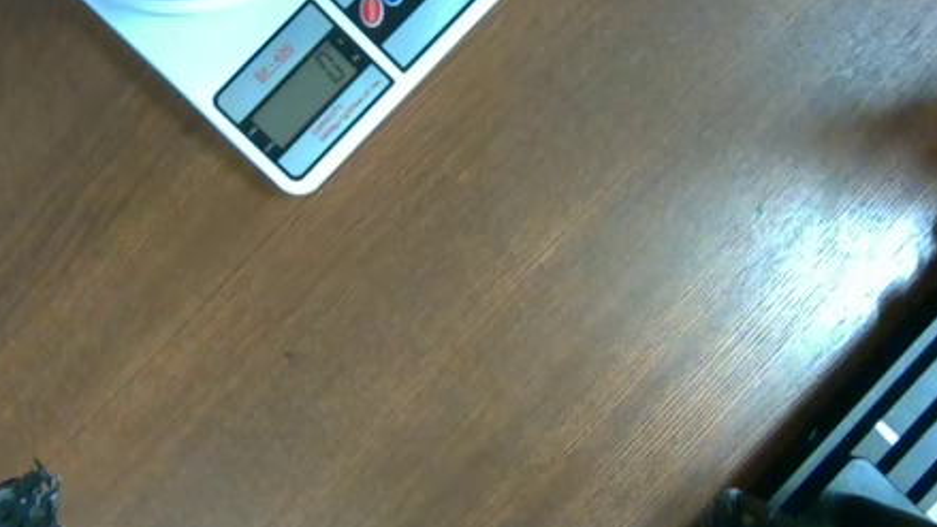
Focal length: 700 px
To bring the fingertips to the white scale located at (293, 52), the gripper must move five centimetres to the left, two centimetres up and twenty-seven centimetres forward.
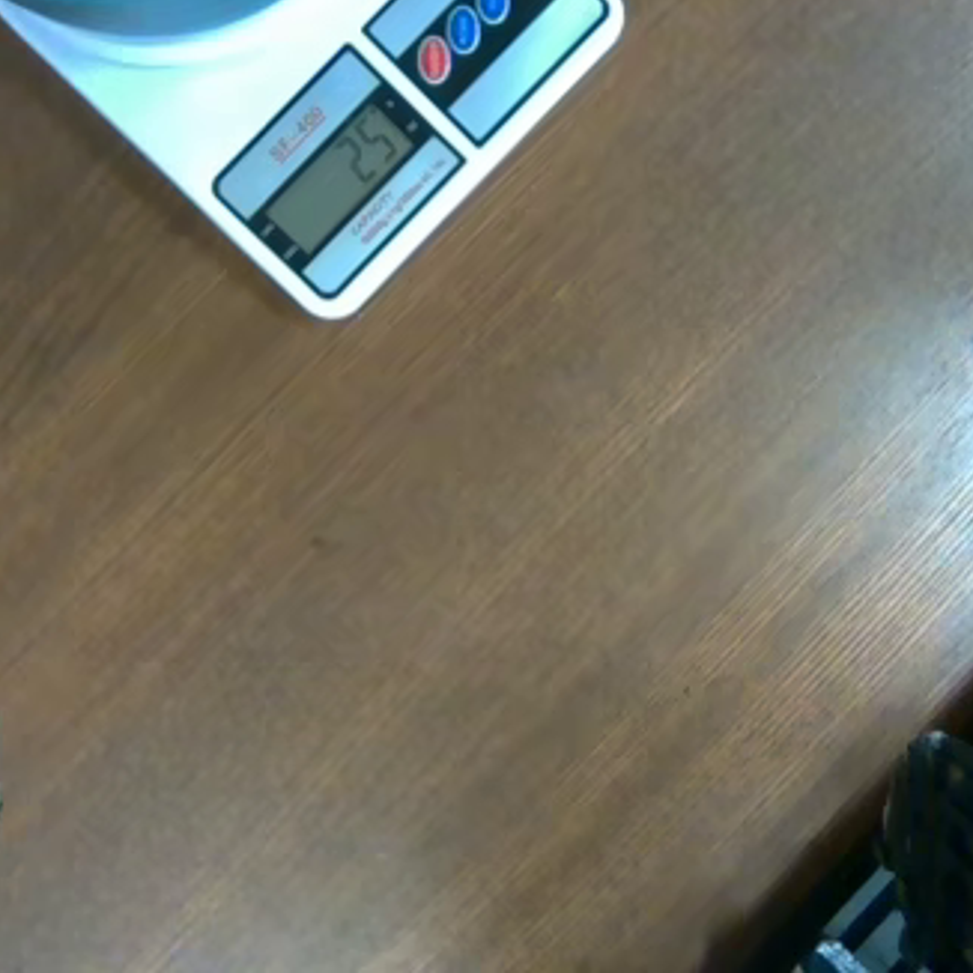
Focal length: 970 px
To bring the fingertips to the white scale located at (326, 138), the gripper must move four centimetres to the left, two centimetres up and twenty-seven centimetres forward.
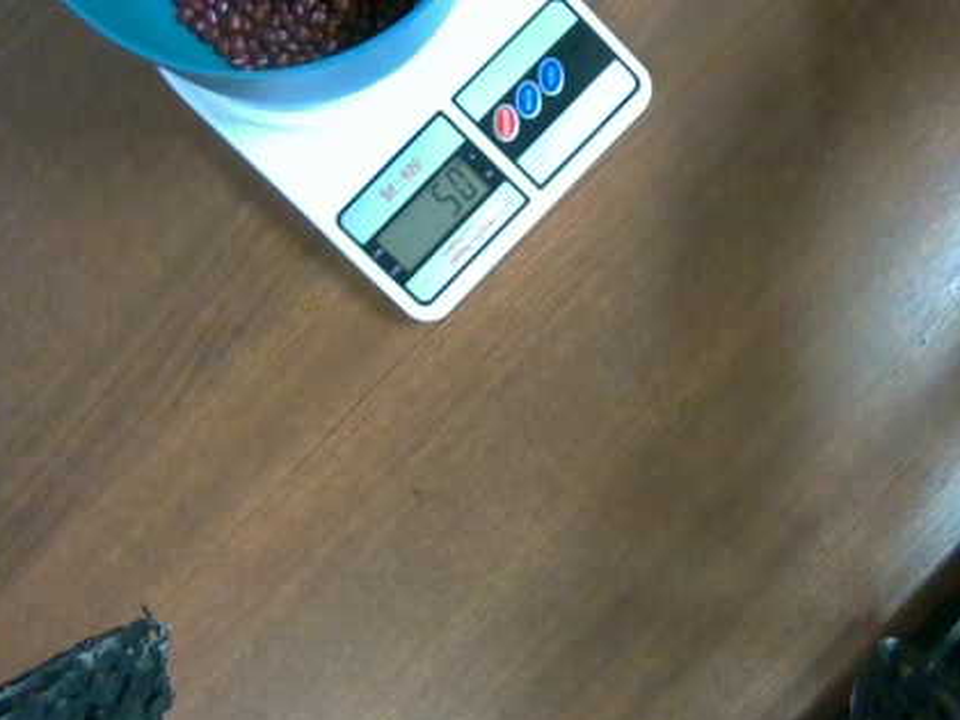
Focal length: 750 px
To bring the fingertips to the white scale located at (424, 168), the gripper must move four centimetres to the left, three centimetres up and twenty-seven centimetres forward.
